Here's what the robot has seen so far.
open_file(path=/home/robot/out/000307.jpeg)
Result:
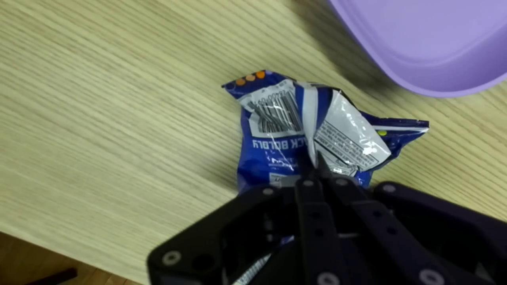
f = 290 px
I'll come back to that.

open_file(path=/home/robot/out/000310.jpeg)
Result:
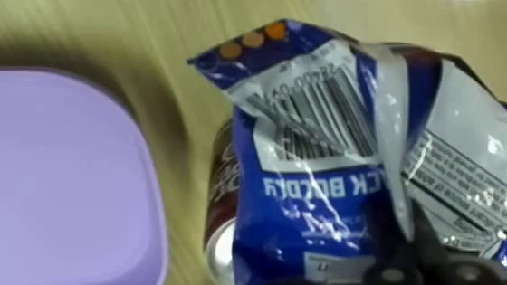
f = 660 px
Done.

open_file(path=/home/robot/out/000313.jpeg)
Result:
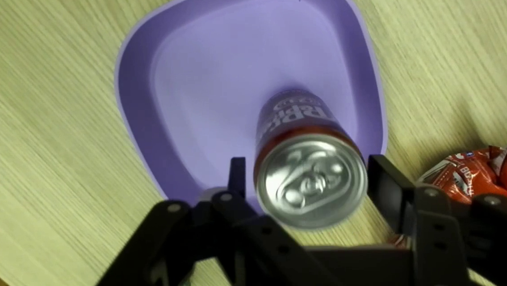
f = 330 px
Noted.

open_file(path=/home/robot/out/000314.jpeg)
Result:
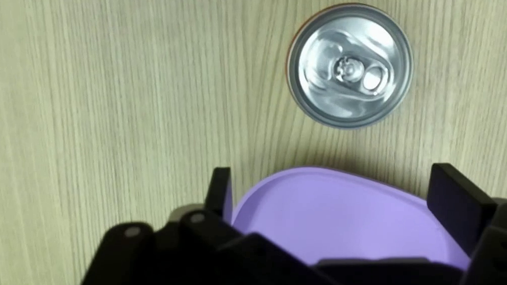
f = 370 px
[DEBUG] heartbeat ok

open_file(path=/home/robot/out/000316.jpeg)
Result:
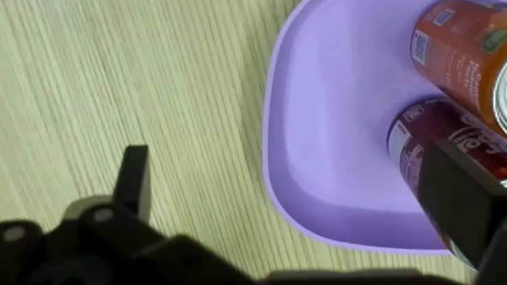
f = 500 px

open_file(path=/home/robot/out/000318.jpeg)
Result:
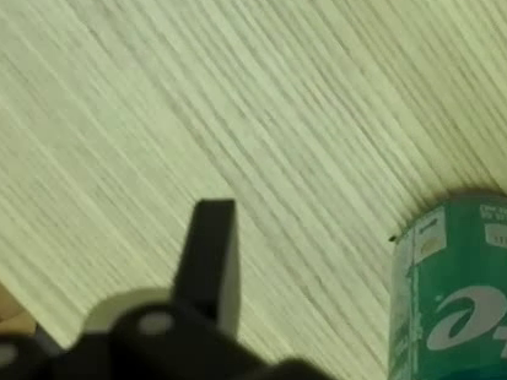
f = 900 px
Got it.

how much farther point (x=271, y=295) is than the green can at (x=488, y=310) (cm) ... 10
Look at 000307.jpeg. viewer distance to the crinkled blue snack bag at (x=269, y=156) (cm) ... 16
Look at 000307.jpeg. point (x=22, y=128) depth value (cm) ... 19
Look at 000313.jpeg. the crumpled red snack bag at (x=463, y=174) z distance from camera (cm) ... 24
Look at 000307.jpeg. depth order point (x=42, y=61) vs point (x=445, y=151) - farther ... point (x=445, y=151)
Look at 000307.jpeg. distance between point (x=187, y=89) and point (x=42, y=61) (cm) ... 9
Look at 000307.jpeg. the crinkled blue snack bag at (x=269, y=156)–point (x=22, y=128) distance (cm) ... 17
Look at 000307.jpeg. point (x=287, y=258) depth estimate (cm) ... 9
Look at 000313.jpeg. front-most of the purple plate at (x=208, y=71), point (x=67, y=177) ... purple plate at (x=208, y=71)
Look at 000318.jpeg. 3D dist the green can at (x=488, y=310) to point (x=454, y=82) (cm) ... 8
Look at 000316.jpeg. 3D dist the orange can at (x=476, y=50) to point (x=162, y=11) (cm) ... 18
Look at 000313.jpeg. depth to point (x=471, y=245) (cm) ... 12
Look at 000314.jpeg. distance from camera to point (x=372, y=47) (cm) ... 16
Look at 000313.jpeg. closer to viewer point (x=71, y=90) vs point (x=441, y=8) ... point (x=441, y=8)
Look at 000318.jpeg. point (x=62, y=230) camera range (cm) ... 33
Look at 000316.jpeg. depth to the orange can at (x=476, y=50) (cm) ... 24
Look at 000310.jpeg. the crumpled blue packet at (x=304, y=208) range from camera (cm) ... 15
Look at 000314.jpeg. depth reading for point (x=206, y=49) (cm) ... 27
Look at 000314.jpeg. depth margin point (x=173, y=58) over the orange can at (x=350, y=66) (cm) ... 12
